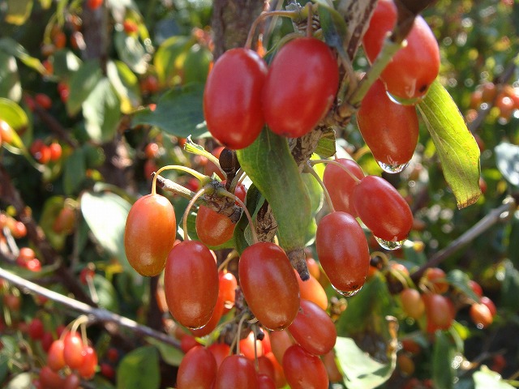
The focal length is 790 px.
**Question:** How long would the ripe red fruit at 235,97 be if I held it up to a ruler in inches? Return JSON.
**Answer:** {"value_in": 0.6}

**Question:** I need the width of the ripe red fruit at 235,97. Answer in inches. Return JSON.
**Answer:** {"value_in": 0.3}

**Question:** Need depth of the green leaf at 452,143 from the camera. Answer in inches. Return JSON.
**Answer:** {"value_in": 5.6}

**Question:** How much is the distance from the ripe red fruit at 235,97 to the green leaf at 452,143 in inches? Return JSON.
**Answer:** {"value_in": 1.7}

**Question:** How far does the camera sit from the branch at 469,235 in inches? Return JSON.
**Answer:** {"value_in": 10.4}

